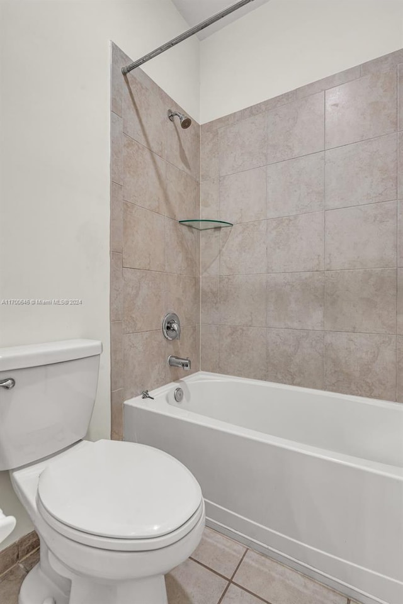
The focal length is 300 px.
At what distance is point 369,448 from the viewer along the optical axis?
147 cm

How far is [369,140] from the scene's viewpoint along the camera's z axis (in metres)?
1.54

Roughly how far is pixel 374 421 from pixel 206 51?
2.53 m

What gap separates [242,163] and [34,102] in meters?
1.21

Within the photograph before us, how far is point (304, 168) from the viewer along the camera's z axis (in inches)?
67.4

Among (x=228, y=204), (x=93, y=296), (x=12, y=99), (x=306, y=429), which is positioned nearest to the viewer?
(x=12, y=99)

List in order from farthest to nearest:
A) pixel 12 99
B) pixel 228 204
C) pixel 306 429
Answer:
1. pixel 228 204
2. pixel 306 429
3. pixel 12 99

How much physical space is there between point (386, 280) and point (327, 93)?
1.08m

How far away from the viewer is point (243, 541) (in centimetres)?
122

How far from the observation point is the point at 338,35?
161cm

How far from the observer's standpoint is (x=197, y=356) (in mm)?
2104

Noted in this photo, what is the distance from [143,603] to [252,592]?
1.38 ft

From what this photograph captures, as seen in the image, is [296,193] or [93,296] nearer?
[93,296]

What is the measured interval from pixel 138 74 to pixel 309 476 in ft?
6.64

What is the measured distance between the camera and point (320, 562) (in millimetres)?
1059

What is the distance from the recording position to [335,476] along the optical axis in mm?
1008

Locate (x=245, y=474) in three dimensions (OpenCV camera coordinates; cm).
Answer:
(17, 69, 118)

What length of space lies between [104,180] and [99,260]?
0.38m

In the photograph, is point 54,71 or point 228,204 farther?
point 228,204

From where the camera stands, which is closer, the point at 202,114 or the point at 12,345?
the point at 12,345

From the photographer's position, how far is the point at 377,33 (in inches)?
59.6

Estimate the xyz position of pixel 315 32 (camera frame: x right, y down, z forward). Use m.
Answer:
(0.64, -1.51, 1.67)

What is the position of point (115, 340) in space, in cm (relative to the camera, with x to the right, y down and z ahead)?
(-42, 19, 145)
